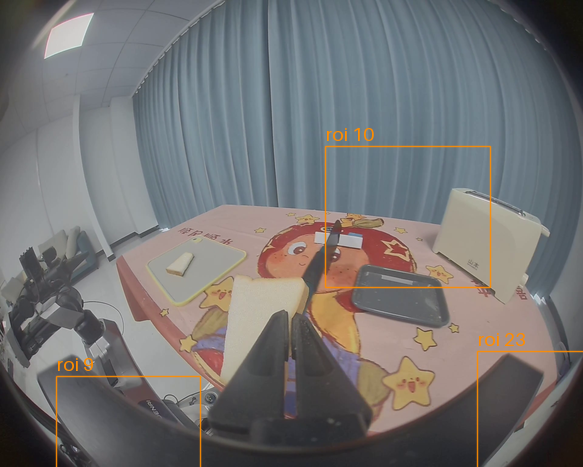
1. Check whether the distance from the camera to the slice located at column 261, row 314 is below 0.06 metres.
no
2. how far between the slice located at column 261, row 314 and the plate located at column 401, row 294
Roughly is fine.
approx. 0.24 metres
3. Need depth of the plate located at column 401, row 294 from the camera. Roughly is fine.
approx. 0.22 metres
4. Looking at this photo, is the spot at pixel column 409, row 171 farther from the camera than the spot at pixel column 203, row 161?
no
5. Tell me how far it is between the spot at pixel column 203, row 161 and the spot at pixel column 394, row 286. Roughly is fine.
approx. 1.85 metres
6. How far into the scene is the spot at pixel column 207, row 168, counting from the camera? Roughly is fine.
approx. 1.48 metres
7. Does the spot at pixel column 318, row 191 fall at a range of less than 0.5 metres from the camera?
no
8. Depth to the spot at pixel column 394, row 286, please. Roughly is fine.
approx. 0.23 metres
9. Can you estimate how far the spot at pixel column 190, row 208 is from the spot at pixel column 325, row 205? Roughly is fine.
approx. 1.82 metres
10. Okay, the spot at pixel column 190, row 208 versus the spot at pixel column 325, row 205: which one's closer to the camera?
the spot at pixel column 325, row 205
